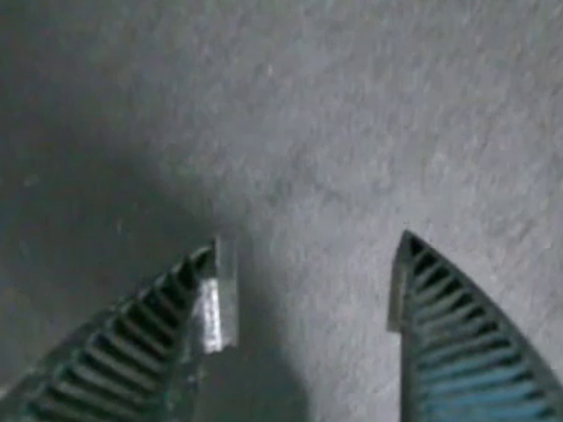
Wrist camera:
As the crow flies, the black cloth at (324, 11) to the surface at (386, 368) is 16.5 centimeters.
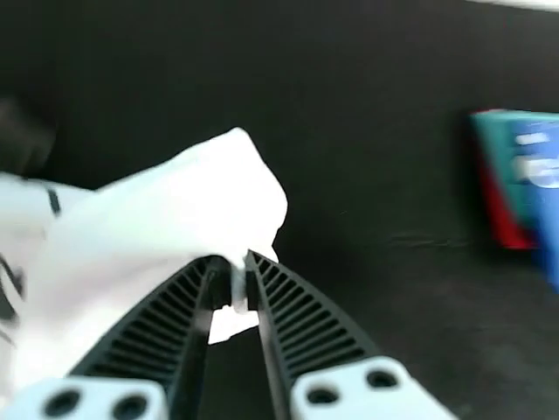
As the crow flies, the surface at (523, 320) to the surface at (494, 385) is 5.2 centimeters.
